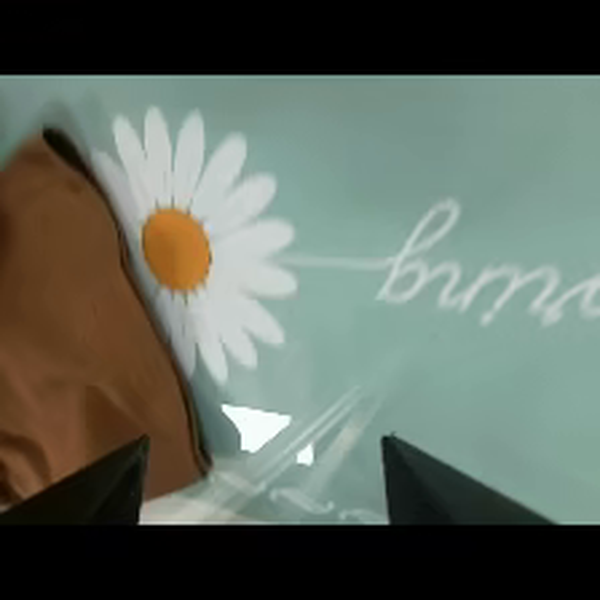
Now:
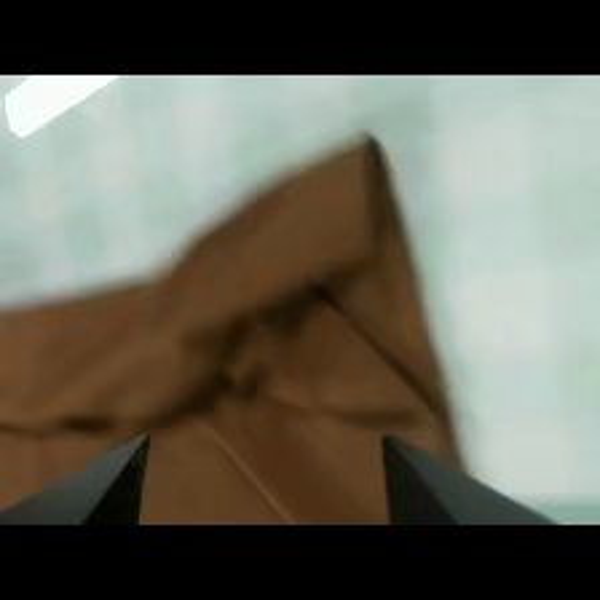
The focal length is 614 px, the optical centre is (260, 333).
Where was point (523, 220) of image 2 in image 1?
out of view
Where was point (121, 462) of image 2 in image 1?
on the gripper
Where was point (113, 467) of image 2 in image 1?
on the gripper
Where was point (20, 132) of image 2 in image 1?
out of view
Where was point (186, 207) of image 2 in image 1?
out of view
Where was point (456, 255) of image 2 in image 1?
out of view
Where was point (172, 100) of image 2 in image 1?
out of view
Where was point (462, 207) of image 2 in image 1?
out of view
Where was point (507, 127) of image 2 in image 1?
out of view
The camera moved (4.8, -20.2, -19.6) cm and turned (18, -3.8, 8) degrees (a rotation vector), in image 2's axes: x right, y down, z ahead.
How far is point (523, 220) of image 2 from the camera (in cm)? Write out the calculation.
Match in image 1: out of view, so can't triangulate
Depth ≈ 28.6 cm
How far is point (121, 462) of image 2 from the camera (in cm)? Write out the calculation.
Match in image 1: it moves with the camera, so can't triangulate
Depth ≈ 17.0 cm
